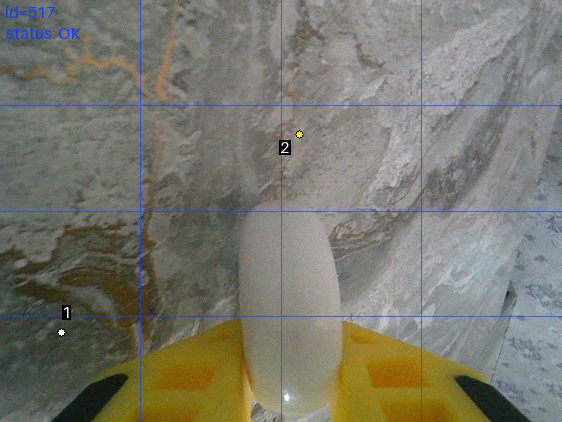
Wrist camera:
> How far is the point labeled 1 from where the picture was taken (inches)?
2.9
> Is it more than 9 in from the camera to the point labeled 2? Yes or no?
No.
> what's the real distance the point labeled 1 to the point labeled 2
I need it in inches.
3.1
